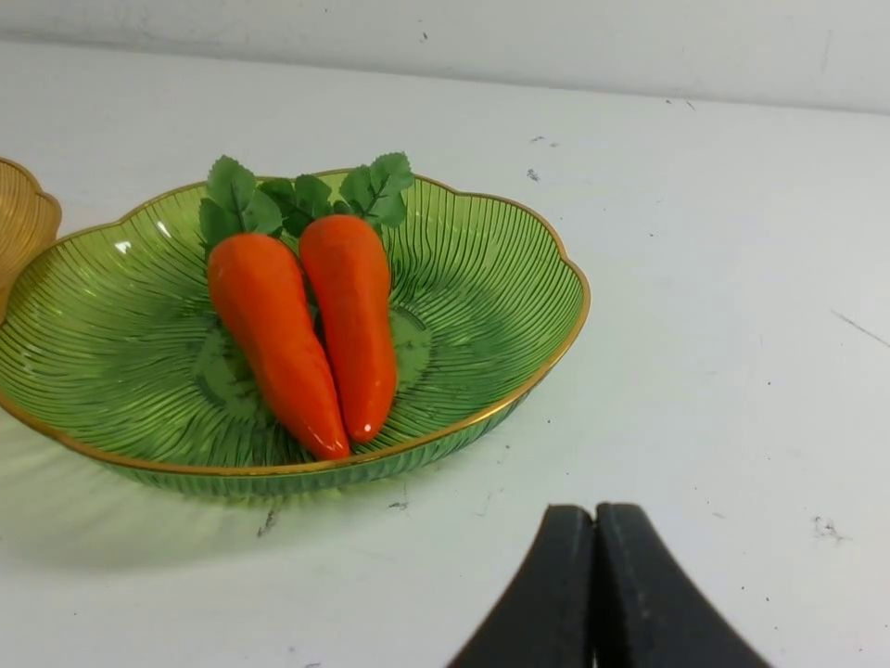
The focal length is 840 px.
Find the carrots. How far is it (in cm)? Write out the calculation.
Location: (275, 326)
Edge pixels: (245, 359), (318, 338)
Size in pixels = √((318 − 245)² + (359 − 338)²) = 76 px
Physical size ≈ 3.2 cm
Distance from the camera = focal length × physical size ÷ size in pixels = 840 × 3.2 ÷ 76 = 35.4 cm
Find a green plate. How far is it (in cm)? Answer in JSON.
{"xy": [493, 270], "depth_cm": 44.0}
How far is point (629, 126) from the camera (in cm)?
67.7
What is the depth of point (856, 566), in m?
0.310
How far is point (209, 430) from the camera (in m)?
0.347
